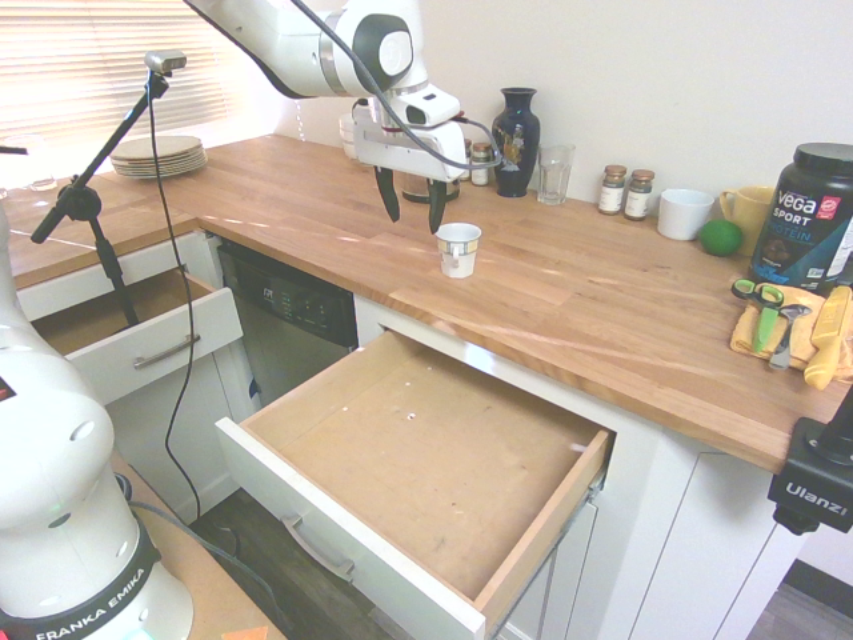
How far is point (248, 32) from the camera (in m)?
0.57
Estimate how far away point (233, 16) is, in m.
0.55
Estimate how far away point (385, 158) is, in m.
0.79
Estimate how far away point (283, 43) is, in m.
0.62
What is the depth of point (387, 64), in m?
0.61
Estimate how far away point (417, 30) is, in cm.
66.3
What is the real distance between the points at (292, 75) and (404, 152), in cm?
18.9
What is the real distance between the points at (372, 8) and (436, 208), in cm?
28.0
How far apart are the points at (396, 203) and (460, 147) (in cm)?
17.6
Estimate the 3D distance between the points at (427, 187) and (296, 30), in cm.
26.6
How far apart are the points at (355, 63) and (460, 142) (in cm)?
18.7
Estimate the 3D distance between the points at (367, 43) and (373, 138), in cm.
21.2
